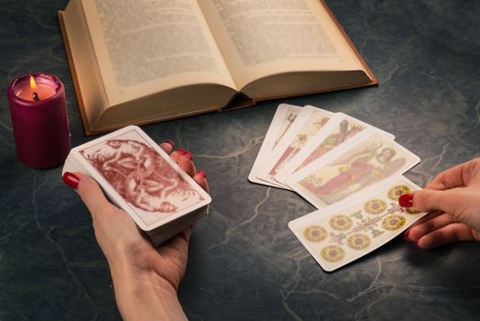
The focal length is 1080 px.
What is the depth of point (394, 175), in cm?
98.7
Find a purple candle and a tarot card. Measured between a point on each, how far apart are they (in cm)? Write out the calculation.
Purple candle: pixel (39, 120), depth ≈ 92.0 cm
Tarot card: pixel (138, 177), depth ≈ 88.5 cm
Difference across the image ≈ 10.0 cm
Depth difference = 92.0 − 88.5 = 3.5 cm
Total distance = √(difference across the image² + depth difference²) = √(10.0² + 3.5²) = 10.6 cm
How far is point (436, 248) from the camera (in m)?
0.929
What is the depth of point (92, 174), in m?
0.880
